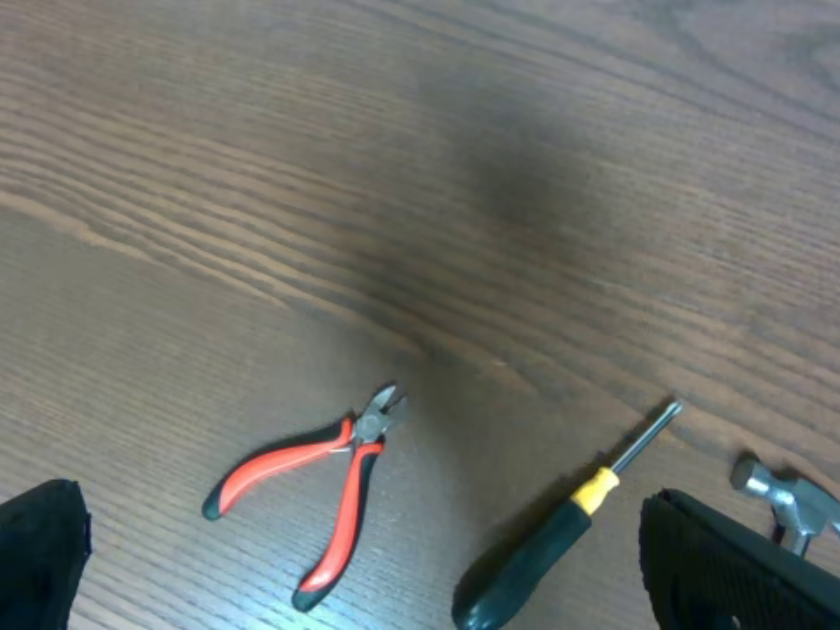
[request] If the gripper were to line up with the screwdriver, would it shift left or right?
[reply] right
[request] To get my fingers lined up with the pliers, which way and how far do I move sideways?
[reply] 0.2 inches to the left
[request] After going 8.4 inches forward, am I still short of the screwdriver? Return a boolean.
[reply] false
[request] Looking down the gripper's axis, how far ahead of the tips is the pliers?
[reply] 6.1 inches
